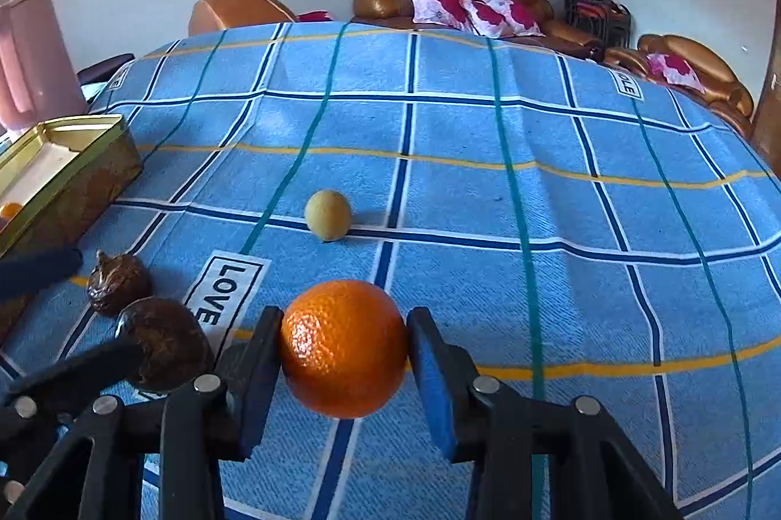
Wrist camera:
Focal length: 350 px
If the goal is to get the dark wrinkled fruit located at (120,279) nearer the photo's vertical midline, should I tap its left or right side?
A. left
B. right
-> A
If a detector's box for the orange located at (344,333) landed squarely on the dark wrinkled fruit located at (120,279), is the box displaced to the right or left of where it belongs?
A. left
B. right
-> A
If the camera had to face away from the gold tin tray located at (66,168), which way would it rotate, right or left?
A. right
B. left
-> A
